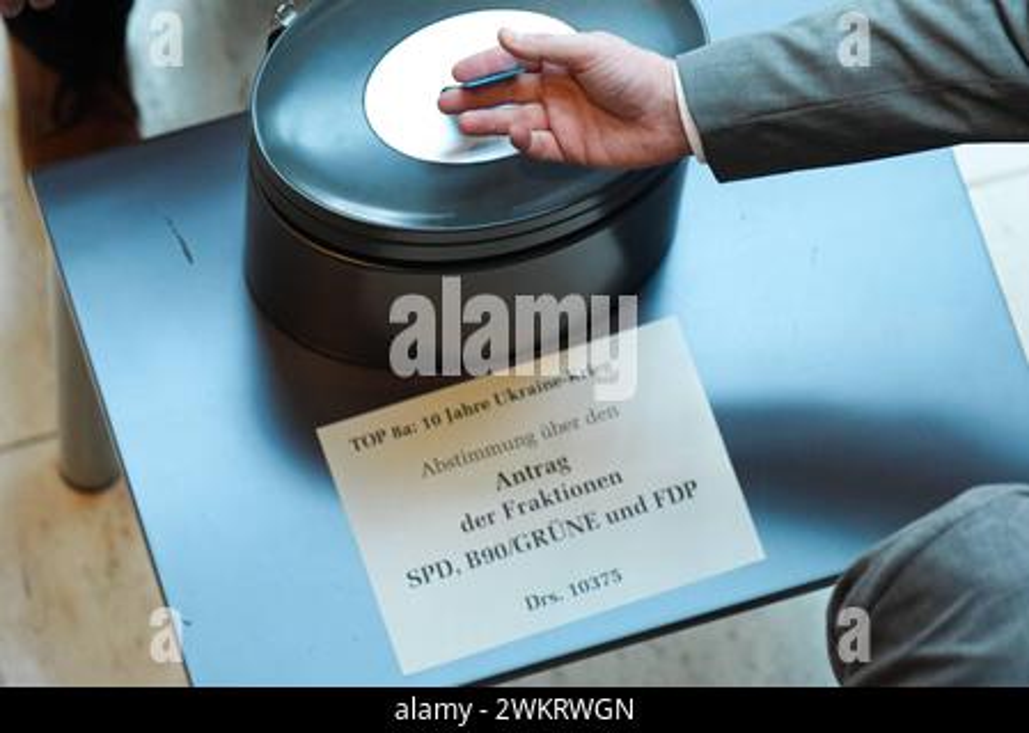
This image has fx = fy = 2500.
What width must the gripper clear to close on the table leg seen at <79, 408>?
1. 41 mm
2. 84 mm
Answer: 1
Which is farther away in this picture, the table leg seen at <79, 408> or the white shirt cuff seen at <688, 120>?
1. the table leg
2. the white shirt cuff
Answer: 1
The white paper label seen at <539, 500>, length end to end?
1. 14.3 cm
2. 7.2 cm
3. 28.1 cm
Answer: 3
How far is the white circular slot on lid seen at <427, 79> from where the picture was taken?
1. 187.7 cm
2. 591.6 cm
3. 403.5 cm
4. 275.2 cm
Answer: 1
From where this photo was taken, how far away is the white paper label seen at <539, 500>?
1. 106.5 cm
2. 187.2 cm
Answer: 2
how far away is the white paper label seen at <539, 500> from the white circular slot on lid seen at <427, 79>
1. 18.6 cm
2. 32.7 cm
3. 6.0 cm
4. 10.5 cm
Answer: 2
